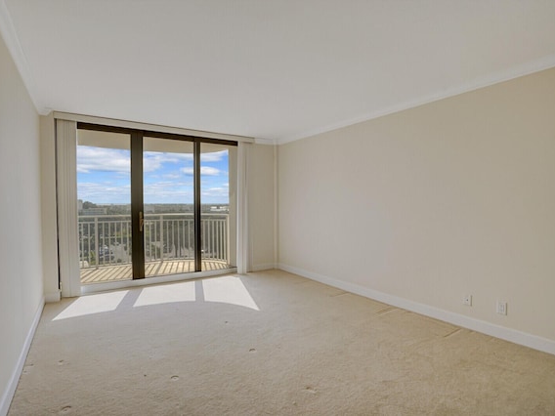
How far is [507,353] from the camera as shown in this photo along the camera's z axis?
2.60 m

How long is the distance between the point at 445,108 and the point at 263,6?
2337mm

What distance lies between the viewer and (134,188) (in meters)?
4.55

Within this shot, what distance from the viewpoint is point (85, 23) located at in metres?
1.98

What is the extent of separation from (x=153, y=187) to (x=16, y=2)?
327 cm

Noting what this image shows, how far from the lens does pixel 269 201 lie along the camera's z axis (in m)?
5.75

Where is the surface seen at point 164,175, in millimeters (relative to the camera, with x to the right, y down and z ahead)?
(-1901, -550, 5133)

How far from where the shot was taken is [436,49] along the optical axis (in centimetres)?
237

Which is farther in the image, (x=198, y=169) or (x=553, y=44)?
(x=198, y=169)

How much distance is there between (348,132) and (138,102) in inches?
108

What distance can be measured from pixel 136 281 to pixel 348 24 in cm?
430

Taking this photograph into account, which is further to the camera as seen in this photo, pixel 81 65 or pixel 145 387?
pixel 81 65

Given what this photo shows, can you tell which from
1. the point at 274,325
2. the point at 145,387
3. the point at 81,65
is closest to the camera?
the point at 145,387

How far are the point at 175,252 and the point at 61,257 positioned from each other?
6.59 ft

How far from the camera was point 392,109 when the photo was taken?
148 inches

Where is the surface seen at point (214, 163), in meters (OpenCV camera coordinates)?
(-1.14, -0.80, 5.52)

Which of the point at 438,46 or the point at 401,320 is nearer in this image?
the point at 438,46

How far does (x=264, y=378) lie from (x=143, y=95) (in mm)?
2967

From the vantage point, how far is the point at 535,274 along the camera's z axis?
105 inches

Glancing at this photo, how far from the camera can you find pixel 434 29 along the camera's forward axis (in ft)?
6.88

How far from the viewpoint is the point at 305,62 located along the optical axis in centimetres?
254

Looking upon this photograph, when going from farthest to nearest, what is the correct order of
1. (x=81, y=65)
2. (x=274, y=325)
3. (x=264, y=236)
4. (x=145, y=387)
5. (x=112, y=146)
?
(x=264, y=236) > (x=112, y=146) > (x=274, y=325) > (x=81, y=65) > (x=145, y=387)

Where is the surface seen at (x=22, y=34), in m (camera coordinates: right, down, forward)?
(-1.76, -1.20, 2.10)
